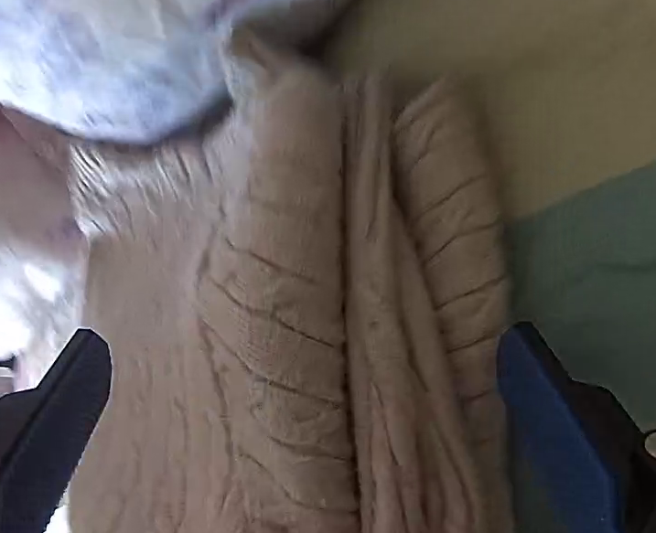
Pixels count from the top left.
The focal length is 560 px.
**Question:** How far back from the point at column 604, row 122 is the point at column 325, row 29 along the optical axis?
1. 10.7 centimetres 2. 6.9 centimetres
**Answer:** 2

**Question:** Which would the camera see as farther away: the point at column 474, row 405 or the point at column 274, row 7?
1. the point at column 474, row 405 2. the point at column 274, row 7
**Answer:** 2

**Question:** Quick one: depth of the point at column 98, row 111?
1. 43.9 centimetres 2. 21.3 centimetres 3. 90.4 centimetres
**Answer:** 2

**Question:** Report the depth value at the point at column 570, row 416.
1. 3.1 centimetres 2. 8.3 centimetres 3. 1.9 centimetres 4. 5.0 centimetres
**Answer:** 2

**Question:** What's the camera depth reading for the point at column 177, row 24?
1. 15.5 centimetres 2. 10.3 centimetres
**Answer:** 1

